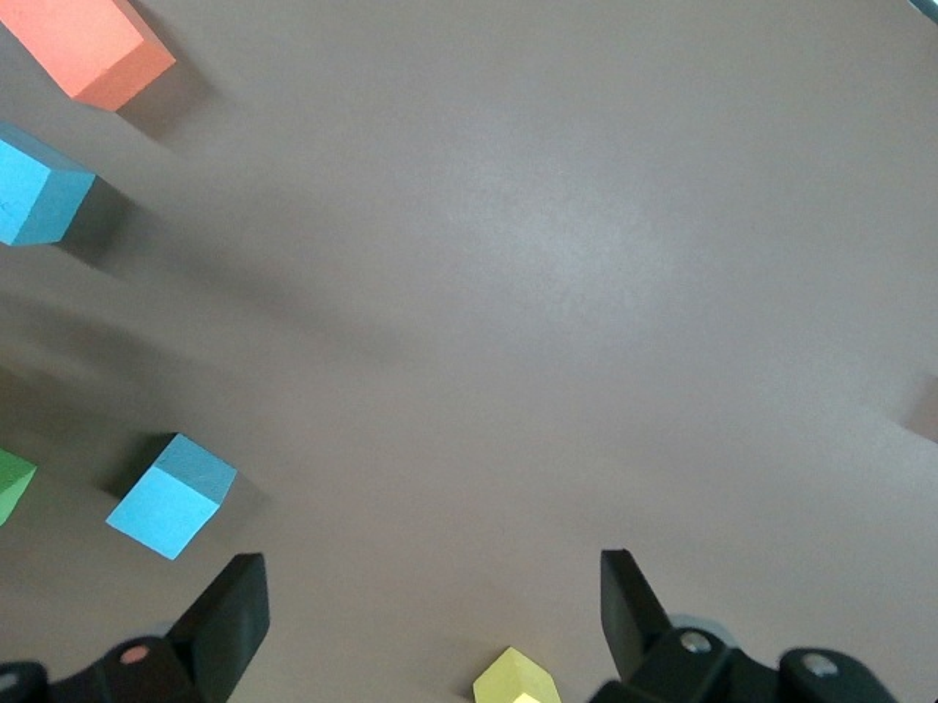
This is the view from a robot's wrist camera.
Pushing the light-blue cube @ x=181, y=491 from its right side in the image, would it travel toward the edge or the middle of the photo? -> The edge.
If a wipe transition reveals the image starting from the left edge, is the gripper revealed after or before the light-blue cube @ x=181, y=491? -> After.
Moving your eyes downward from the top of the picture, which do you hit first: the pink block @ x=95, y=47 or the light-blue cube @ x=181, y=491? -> The pink block.
